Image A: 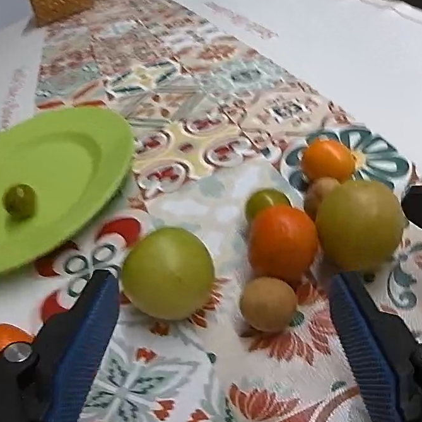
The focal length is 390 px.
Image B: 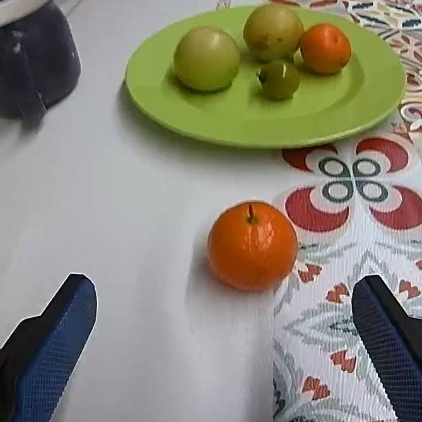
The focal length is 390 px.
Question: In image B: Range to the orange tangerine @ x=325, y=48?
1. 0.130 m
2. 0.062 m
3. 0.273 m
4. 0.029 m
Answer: 3

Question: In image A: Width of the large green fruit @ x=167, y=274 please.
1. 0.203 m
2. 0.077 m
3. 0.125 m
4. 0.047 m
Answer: 4

